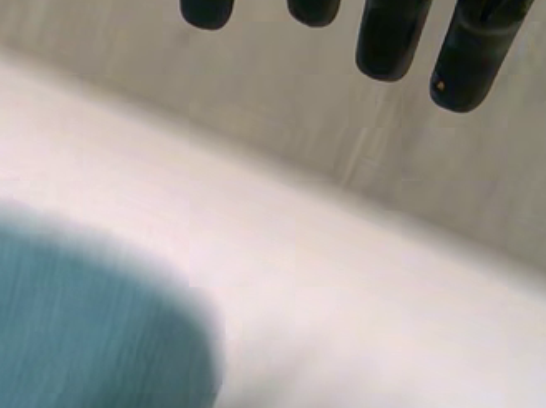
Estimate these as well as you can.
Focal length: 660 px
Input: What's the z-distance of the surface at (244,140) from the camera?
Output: I'd say 714 mm.
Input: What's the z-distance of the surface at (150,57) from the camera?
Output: I'd say 747 mm.
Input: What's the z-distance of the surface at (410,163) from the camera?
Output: I'd say 638 mm.
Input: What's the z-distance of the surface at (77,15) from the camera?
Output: I'd say 780 mm.
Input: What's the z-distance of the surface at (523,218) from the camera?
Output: I'd say 604 mm.
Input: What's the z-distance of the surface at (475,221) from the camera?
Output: I'd say 622 mm.
